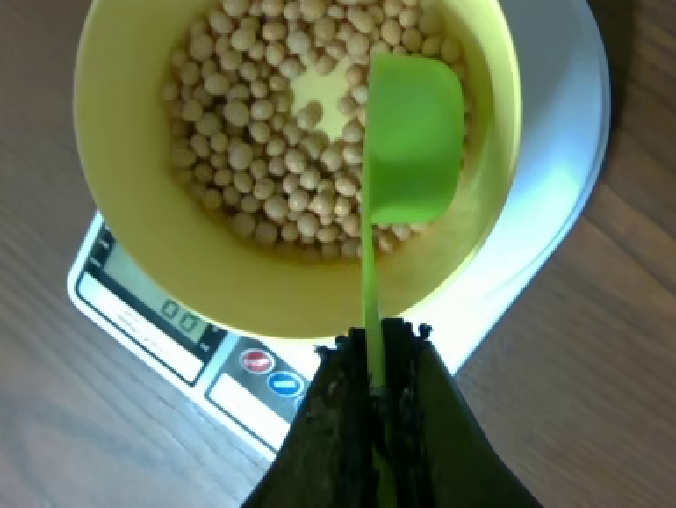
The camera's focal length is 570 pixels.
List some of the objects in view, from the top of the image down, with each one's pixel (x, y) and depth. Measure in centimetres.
1. chickpea: [390, 32]; 17.1 cm
2. chickpea: [413, 41]; 17.1 cm
3. chickpea: [450, 51]; 16.7 cm
4. chickpea: [236, 113]; 18.1 cm
5. chickpea: [260, 132]; 18.2 cm
6. chickpea: [239, 155]; 18.2 cm
7. chickpea: [295, 160]; 18.1 cm
8. chickpea: [264, 188]; 18.2 cm
9. chickpea: [244, 224]; 18.5 cm
10. chickpea: [266, 234]; 18.4 cm

